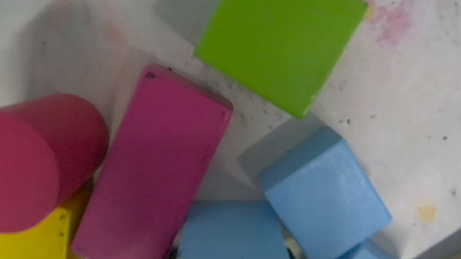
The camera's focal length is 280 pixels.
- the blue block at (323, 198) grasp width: 2.8 cm.
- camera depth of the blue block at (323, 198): 8.6 cm.
